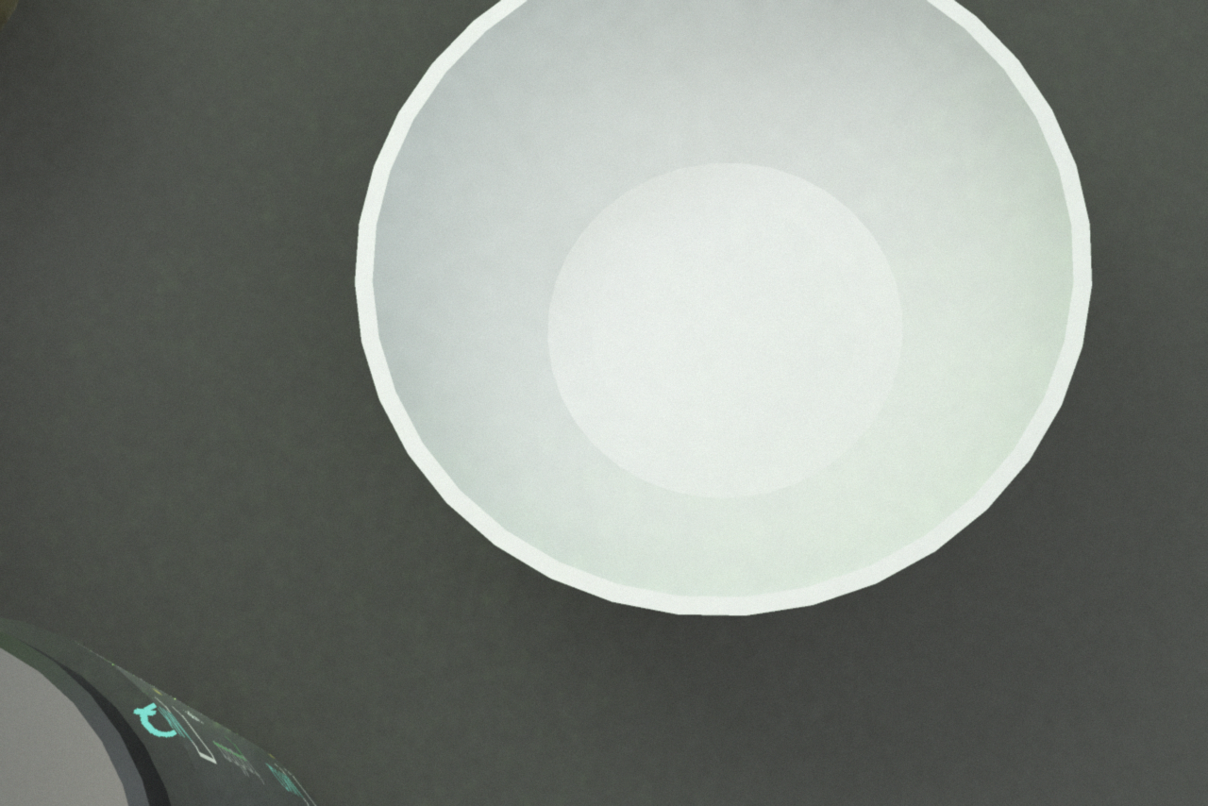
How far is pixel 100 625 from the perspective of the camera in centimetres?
38.9

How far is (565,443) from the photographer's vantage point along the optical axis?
384 mm

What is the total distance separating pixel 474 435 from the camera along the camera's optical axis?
37.0 centimetres

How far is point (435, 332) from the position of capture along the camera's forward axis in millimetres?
375

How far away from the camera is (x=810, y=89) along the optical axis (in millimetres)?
392

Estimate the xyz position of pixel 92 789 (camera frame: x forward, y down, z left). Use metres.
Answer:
(0.260, 0.048, 0.064)

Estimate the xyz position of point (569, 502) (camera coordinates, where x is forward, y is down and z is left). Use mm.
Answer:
(373, 18, 6)

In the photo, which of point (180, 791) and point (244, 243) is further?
point (244, 243)

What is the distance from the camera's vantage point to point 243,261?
40.8 centimetres

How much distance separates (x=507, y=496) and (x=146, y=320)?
9.0 centimetres

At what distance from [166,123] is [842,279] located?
0.456 ft

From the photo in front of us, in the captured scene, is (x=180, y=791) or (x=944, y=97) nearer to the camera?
(x=180, y=791)

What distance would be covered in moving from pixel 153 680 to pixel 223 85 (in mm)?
120

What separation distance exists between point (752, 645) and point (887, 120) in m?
0.100

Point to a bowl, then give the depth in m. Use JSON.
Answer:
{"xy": [723, 289], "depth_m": 0.395}

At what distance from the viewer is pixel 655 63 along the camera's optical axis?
15.45 inches

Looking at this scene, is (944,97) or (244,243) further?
(244,243)

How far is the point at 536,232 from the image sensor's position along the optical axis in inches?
15.56
